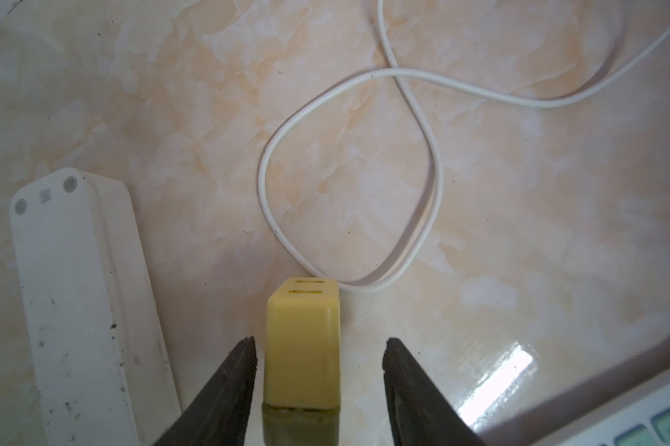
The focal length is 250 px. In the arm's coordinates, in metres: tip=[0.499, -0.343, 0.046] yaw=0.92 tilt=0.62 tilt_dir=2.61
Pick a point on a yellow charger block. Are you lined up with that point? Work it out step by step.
Yellow charger block: at (299, 371)
Going straight down, the gripper lands at: (315, 355)
Offset right in the picture: about -0.003 m
Offset up in the picture: about 0.001 m
Picture right, in the arm's axes = (cos(yaw), sin(yaw)) = (cos(0.92), sin(0.92)) = (0.606, 0.796)
Picture up, in the arm's axes = (-sin(yaw), cos(yaw)) = (-0.796, 0.606)
Move = offset right * picture right + offset up * picture up = -0.003 * (0.606, 0.796) + 0.001 * (-0.796, 0.606) = (-0.003, -0.002) m
Target = tip + move = (0.499, -0.343) + (-0.003, -0.002) = (0.496, -0.345) m
Distance to move = sqrt((-0.003)^2 + (-0.002)^2) = 0.004 m
Lined up (within 0.02 m)? 0.004 < 0.02, so yes
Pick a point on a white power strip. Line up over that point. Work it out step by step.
White power strip: at (70, 289)
Going straight down, the gripper lands at: (315, 355)
Offset right in the picture: about -0.101 m
Offset up in the picture: about 0.022 m
Picture right, in the arm's axes = (cos(yaw), sin(yaw)) = (cos(0.92), sin(0.92)) = (0.606, 0.796)
Picture up, in the arm's axes = (-sin(yaw), cos(yaw)) = (-0.796, 0.606)
Move = offset right * picture right + offset up * picture up = -0.101 * (0.606, 0.796) + 0.022 * (-0.796, 0.606) = (-0.079, -0.067) m
Target = tip + move = (0.499, -0.343) + (-0.079, -0.067) = (0.420, -0.410) m
Distance to move = sqrt((-0.079)^2 + (-0.067)^2) = 0.104 m
Lined up before the move (within 0.02 m)? 0.104 >= 0.02, so no
